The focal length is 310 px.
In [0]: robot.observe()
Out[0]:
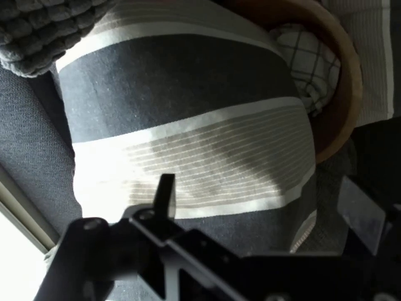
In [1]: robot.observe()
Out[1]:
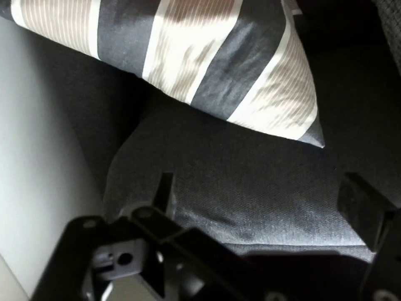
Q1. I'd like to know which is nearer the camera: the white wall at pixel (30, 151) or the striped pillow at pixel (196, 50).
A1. striped pillow

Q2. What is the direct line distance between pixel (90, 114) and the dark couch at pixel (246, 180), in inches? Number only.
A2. 13.7

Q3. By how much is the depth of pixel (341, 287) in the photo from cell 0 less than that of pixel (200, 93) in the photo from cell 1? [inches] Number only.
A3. 15.2

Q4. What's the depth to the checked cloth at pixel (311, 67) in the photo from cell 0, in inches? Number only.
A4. 20.9

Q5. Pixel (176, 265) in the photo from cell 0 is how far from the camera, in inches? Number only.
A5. 3.7

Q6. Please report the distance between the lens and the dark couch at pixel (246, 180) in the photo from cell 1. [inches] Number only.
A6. 20.2

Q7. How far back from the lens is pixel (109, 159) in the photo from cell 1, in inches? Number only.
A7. 27.0

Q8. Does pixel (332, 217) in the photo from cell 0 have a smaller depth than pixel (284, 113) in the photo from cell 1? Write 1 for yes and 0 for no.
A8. 0

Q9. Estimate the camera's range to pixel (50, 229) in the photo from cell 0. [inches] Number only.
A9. 25.7

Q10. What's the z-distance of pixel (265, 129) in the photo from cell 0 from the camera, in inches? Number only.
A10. 11.4

